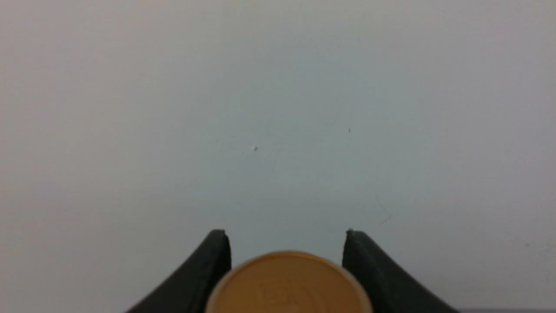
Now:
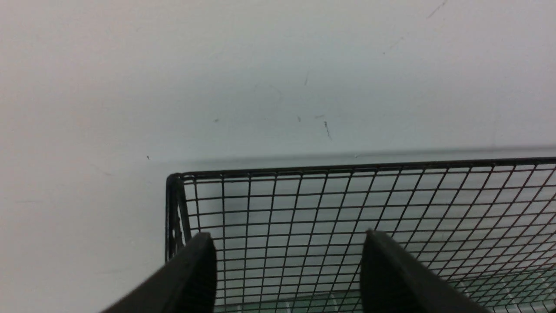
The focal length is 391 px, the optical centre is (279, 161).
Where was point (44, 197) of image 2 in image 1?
out of view
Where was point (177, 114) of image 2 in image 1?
hidden
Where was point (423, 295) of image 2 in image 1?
on the gripper
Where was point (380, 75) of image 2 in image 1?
hidden
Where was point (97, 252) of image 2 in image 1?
out of view
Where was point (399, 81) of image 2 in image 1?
hidden
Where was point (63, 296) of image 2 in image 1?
out of view
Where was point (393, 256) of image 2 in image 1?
on the gripper
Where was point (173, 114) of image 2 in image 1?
hidden
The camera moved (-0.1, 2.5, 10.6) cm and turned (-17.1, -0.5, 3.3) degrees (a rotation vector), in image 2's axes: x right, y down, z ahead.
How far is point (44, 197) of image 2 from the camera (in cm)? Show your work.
Match in image 1: out of view, so can't triangulate
Depth ≈ 28.5 cm
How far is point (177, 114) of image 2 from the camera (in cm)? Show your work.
Match in image 1: hidden, so can't triangulate
Depth ≈ 26.4 cm
